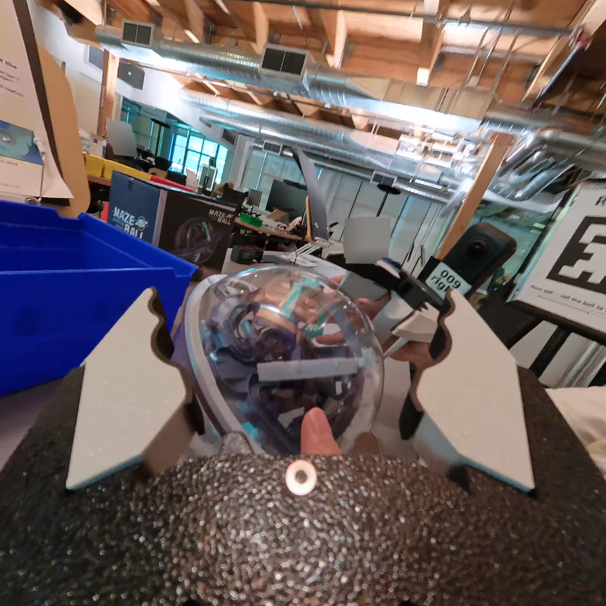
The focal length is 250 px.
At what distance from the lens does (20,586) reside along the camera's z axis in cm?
4.1

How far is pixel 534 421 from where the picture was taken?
6.4 centimetres

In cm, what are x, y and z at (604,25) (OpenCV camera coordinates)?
(274.3, -252.5, 231.0)

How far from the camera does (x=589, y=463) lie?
56 millimetres

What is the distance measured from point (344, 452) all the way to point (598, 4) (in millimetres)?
3577

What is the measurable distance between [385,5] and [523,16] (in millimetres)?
1403

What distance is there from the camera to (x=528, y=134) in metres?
2.83

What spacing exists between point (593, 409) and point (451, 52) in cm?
451.4

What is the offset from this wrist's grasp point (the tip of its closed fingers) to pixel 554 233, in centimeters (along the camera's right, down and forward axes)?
(60.3, -15.3, 45.6)

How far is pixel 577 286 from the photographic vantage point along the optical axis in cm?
54.9

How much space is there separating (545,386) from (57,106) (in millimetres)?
4492

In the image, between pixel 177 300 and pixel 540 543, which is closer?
pixel 540 543

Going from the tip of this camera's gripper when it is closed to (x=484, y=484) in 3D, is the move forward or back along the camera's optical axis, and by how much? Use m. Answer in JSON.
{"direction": "back", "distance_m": 0.100}

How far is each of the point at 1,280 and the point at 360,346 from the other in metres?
0.22

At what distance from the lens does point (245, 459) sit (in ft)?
0.17

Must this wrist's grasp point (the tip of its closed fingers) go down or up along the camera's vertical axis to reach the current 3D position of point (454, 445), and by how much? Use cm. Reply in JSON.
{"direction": "down", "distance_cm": 4.8}

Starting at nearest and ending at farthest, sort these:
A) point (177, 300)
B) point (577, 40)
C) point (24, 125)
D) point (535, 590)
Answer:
point (535, 590), point (177, 300), point (24, 125), point (577, 40)

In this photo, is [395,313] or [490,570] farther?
[395,313]

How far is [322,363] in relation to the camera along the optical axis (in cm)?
13.8

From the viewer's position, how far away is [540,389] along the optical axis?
72mm

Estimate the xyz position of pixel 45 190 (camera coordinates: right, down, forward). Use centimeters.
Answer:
(-32.4, -14.1, 32.0)

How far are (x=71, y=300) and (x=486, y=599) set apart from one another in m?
0.26

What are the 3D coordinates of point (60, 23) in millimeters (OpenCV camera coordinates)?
(-4737, -5459, 4971)

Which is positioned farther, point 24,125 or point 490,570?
point 24,125

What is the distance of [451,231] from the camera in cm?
357.1

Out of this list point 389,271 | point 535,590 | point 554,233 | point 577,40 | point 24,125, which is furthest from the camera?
point 577,40

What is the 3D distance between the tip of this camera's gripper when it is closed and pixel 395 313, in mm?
135
